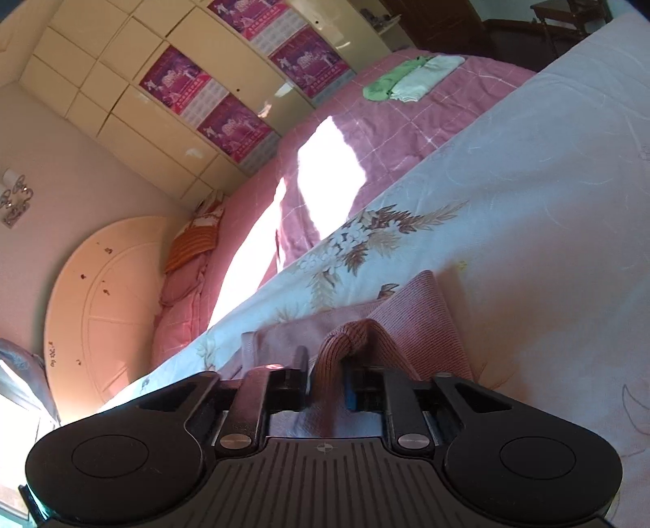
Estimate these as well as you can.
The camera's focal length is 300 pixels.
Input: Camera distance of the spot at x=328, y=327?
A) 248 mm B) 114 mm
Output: A)
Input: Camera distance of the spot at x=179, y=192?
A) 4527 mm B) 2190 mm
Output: B)
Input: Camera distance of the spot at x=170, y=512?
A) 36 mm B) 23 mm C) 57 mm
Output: A)
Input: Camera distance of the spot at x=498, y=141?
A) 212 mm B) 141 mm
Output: A)
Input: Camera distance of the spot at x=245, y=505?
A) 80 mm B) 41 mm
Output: B)
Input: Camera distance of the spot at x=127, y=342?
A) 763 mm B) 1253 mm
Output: B)
